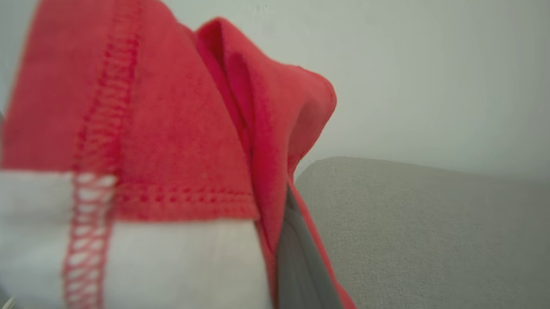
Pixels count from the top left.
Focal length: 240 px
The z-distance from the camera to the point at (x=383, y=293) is 10.0in.
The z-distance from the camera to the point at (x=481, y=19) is 17.7in.
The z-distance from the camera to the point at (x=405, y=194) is 15.2in.
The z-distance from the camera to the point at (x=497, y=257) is 11.3in.
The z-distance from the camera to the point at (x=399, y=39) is 19.5in.
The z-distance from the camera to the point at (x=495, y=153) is 22.6in.
